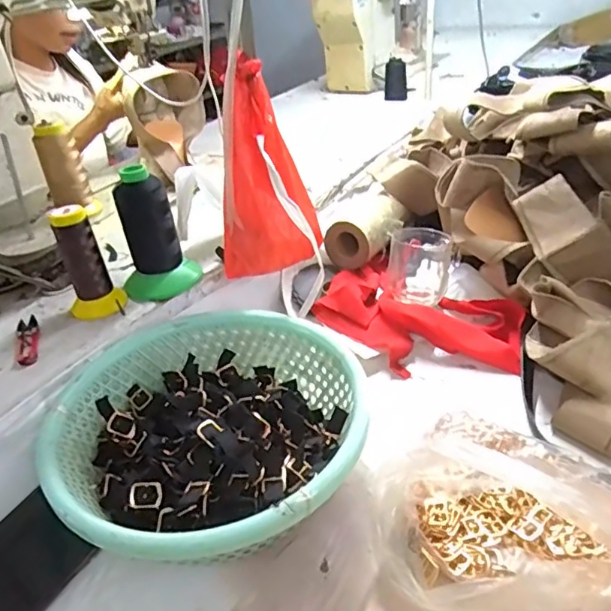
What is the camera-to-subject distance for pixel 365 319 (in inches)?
25.79

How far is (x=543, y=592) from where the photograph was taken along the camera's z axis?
36.4 cm

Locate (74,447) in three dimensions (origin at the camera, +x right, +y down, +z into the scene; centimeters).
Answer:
(-19.8, 12.2, 47.7)

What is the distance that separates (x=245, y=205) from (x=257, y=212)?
15 millimetres

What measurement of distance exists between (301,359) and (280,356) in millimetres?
27

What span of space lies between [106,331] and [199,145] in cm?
54.9

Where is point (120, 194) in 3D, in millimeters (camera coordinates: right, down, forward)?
(-189, -114, 566)

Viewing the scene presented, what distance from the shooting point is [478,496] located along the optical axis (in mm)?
451

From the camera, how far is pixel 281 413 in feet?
1.59

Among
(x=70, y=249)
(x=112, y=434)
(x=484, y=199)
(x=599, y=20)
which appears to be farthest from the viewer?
(x=599, y=20)

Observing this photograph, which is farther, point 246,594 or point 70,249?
point 70,249

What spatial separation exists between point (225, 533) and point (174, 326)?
257mm

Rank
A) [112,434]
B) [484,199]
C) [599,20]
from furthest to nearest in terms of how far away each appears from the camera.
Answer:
[599,20]
[484,199]
[112,434]

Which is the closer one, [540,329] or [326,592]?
[326,592]

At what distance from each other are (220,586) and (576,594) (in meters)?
0.25

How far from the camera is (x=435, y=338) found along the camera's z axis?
2.041 feet

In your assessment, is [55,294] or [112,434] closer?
[112,434]

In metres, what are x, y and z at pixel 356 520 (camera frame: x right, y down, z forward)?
(0.042, 0.176, 0.456)

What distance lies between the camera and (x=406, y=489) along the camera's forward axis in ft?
1.40

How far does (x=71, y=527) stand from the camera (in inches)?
14.97

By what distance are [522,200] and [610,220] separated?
0.09 meters

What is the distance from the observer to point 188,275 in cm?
62.4

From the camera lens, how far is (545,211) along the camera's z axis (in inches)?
24.50
